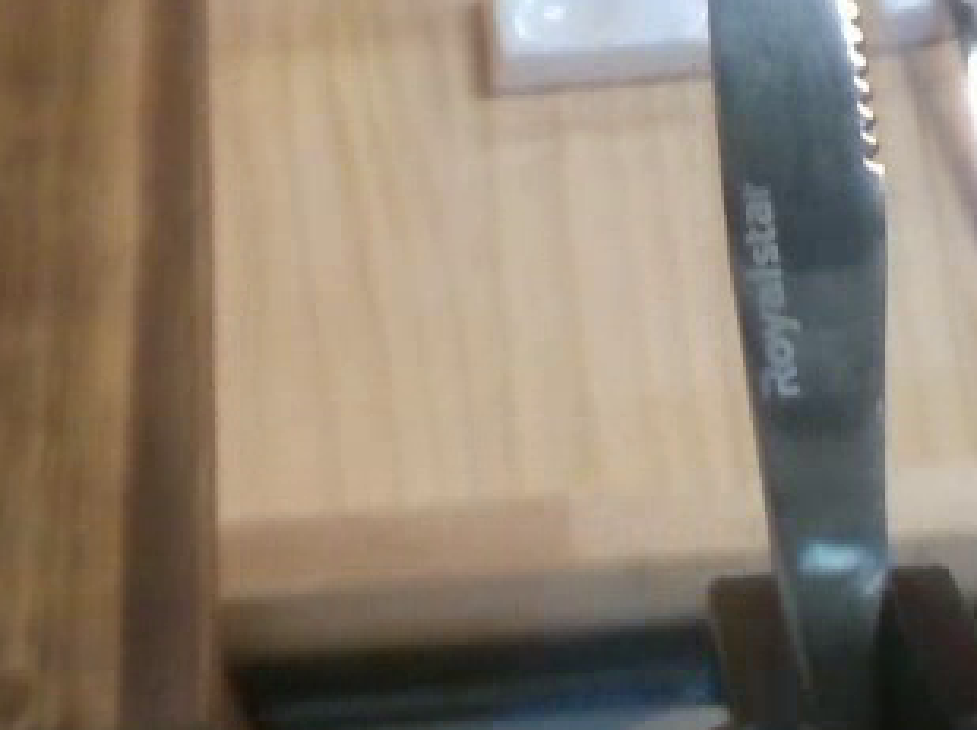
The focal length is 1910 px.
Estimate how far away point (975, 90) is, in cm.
50.6
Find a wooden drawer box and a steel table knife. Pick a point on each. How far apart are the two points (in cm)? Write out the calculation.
Wooden drawer box: at (482, 396), depth: about 46.9 cm
Steel table knife: at (798, 159), depth: about 17.3 cm
Difference across the image: about 4.1 cm
Depth difference = 46.9 - 17.3 = 29.6 cm
Straight-line distance = sqrt(difference across the image^2 + depth difference^2) = sqrt(4.1^2 + 29.6^2) = 29.9 cm
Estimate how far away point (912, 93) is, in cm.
50.9
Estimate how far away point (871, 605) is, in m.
0.173
